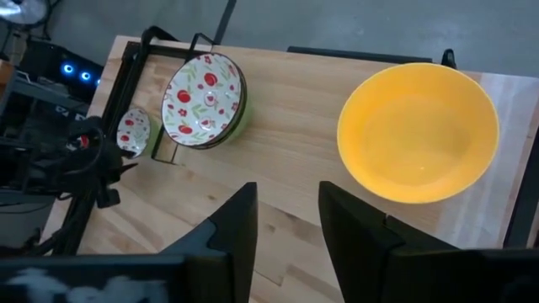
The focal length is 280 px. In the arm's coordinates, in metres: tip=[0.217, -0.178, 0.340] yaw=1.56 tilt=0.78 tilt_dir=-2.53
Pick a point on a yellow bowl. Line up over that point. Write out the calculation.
Yellow bowl: at (418, 130)
Spot straight below the gripper: (377, 212)
Gap right in the picture ≈ 0.046 m
Gap up in the picture ≈ 0.075 m
Picture right, in the arm's axes = (cos(yaw), sin(yaw)) = (cos(1.56), sin(1.56)) = (0.011, 1.000)
Picture up, in the arm's axes = (-sin(yaw), cos(yaw)) = (-1.000, 0.011)
Move = gap right × picture right + gap up × picture up = 0.046 × (0.011, 1.000) + 0.075 × (-1.000, 0.011) = (-0.074, 0.047) m
New position = tip + move = (0.217, -0.178) + (-0.074, 0.047) = (0.143, -0.131) m
Length of the move = √((-0.074)² + 0.047²) = 0.088 m
Already lined up (within 0.02 m)? 0.088 ≥ 0.02, so no
